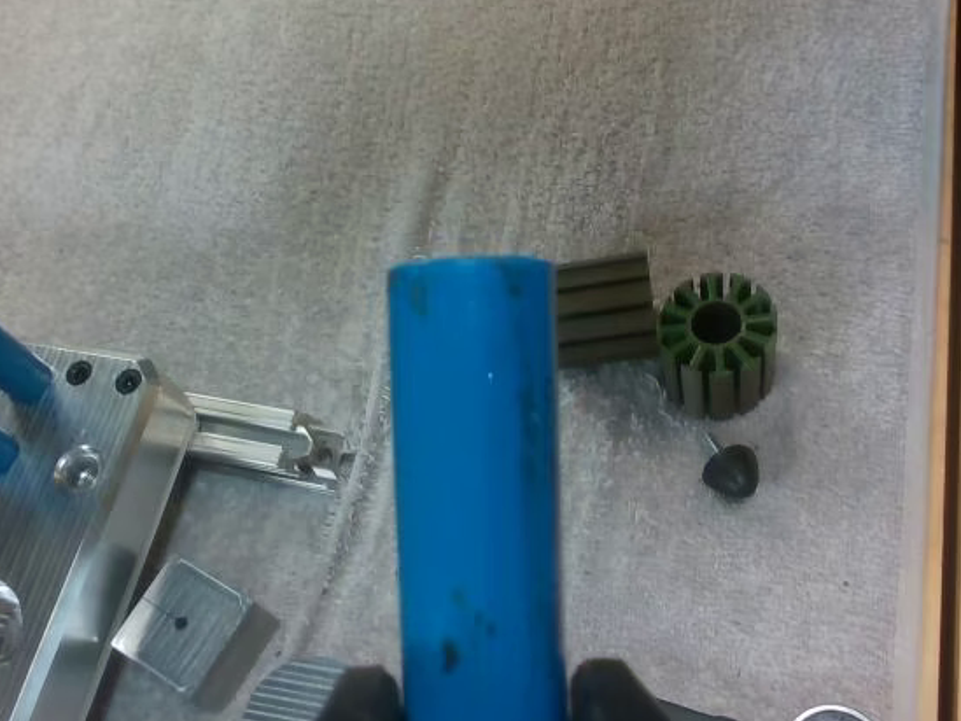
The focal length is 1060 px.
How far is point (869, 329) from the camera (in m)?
0.397
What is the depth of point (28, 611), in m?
0.371
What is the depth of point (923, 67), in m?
0.436
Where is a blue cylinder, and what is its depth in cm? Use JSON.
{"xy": [471, 319], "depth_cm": 9.2}
